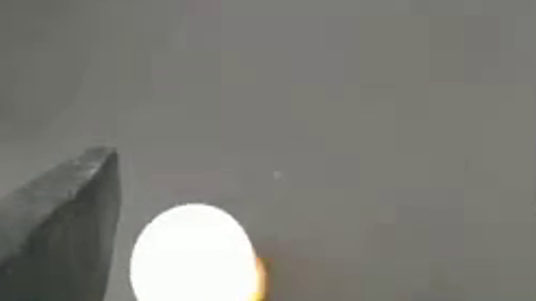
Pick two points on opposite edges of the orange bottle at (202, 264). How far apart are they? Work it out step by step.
True span ≈ 2.8 cm
Endpoints: (133, 288), (255, 247)
Apparent span = √((255 − 133)² + (288 − 247)²) = 129 px
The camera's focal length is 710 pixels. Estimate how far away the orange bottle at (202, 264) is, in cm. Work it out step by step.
Distance = focal length × true span ÷ apparent span = 710 × 2.8 ÷ 129 = 15.4 cm
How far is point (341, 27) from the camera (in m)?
0.236
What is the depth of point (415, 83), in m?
0.227
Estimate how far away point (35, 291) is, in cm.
7.8
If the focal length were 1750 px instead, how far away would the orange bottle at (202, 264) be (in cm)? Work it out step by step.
Distance = focal length × true span ÷ apparent span = 1750 × 2.8 ÷ 129 = 38.0 cm
